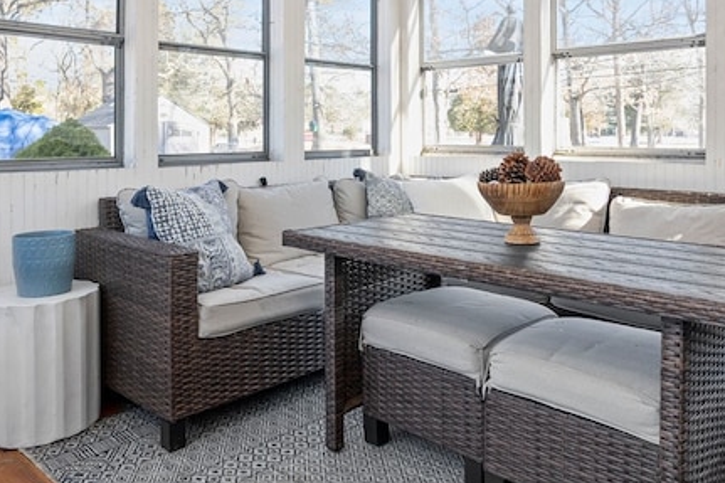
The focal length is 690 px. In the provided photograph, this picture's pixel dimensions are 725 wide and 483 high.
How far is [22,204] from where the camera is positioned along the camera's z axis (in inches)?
115

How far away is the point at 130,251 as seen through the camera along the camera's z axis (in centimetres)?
267

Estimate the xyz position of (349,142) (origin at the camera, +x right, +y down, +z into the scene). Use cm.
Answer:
(-9, -67, 459)

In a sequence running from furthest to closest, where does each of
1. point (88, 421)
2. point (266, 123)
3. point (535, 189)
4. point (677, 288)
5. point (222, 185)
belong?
point (266, 123) → point (222, 185) → point (88, 421) → point (535, 189) → point (677, 288)

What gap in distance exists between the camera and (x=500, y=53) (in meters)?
4.43

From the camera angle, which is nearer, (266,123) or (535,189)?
(535,189)

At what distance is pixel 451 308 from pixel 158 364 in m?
1.11

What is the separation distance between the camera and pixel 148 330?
2619 millimetres

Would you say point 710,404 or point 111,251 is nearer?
point 710,404

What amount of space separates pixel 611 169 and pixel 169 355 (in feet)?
8.76

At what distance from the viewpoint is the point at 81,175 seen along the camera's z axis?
10.3 feet

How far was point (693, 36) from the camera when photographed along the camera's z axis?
3.66m

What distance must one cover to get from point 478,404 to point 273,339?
1045 millimetres

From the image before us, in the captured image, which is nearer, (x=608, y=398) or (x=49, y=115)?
(x=608, y=398)

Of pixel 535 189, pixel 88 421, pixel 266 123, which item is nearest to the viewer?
pixel 535 189

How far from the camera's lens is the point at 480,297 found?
259 centimetres

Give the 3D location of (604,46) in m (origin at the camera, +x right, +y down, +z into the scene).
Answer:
(1.40, -1.13, 4.00)

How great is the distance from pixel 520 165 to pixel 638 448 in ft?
3.03

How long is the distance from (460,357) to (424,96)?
3.05 m

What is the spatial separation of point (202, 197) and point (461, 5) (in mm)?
2478

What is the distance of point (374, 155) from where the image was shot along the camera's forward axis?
4732 millimetres

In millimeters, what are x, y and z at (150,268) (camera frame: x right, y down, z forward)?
(-798, 100, 2573)

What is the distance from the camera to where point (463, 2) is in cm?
460
